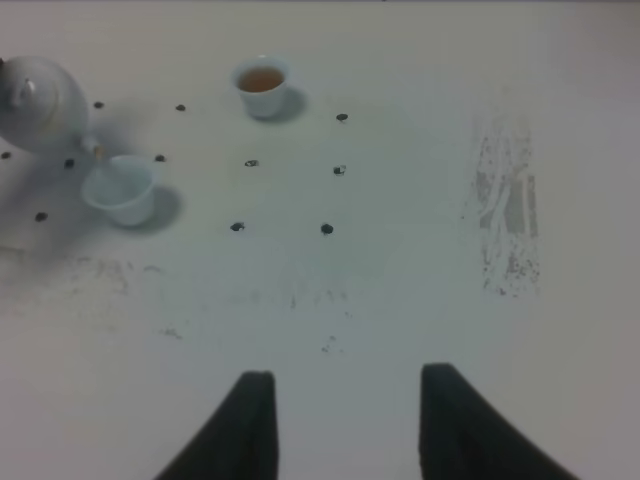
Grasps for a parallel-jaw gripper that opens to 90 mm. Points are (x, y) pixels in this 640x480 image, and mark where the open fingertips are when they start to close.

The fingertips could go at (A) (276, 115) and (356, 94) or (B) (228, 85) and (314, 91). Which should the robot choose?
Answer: B

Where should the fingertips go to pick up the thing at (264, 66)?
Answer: [[224, 106], [305, 91]]

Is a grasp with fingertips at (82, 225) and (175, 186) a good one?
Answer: Yes

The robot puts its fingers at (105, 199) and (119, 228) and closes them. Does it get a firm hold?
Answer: No

